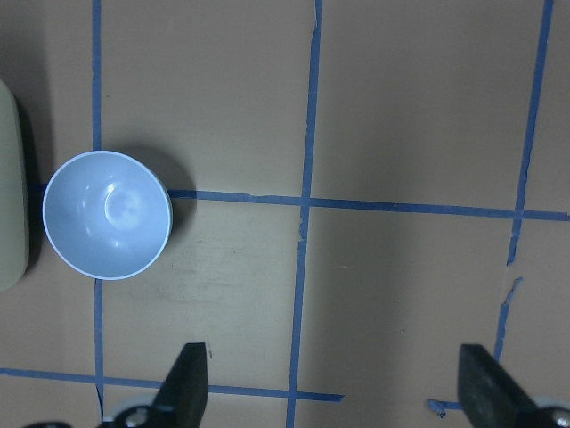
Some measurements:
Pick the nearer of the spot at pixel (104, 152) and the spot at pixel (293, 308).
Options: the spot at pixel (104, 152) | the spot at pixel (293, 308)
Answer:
the spot at pixel (104, 152)
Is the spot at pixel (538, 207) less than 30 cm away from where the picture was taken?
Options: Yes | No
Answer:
No
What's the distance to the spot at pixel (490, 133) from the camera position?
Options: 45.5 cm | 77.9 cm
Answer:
45.5 cm
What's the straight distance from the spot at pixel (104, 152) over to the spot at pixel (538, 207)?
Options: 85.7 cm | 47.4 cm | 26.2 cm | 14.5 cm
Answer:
47.4 cm
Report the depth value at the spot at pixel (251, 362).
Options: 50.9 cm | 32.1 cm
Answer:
50.9 cm
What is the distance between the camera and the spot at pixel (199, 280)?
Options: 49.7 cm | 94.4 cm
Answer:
49.7 cm
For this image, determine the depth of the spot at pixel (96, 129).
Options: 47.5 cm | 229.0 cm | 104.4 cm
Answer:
47.5 cm
